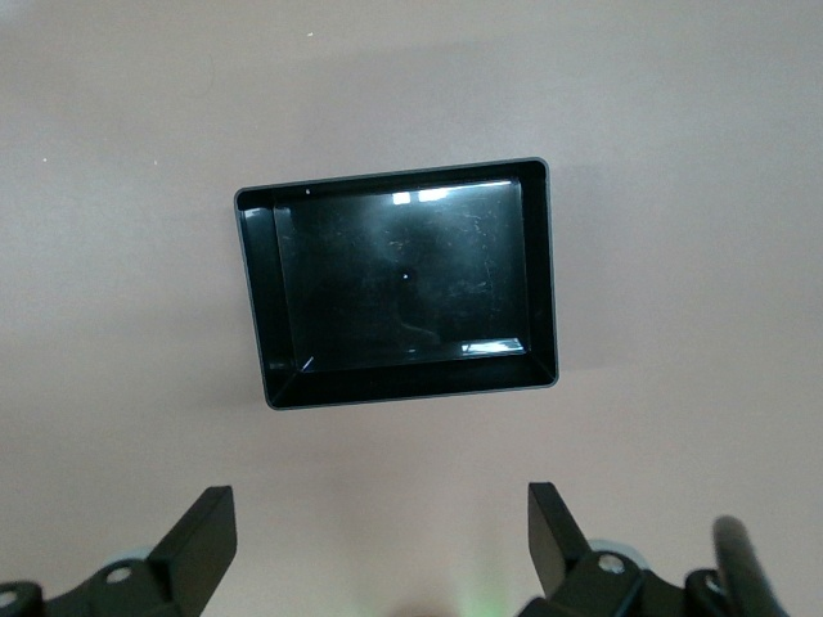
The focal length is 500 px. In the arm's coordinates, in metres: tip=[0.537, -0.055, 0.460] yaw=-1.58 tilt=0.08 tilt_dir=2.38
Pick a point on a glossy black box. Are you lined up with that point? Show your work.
Glossy black box: pixel (401, 286)
Going straight down, the gripper lands at: (422, 295)
Gap right in the picture ~ -0.025 m
Gap up in the picture ~ 0.013 m
Picture right, in the arm's axes = (cos(yaw), sin(yaw)) = (cos(-1.58), sin(-1.58)) = (-0.009, -1.000)
Picture up, in the arm's axes = (-sin(yaw), cos(yaw)) = (1.000, -0.009)
Move = gap right * picture right + gap up * picture up = -0.025 * (-0.009, -1.000) + 0.013 * (1.000, -0.009) = (0.013, 0.025) m
New position = tip + move = (0.537, -0.055) + (0.013, 0.025) = (0.550, -0.030) m
Distance to move = sqrt(0.013**2 + 0.025**2) = 0.028 m
Lined up (within 0.02 m)? 0.028 >= 0.02, so no
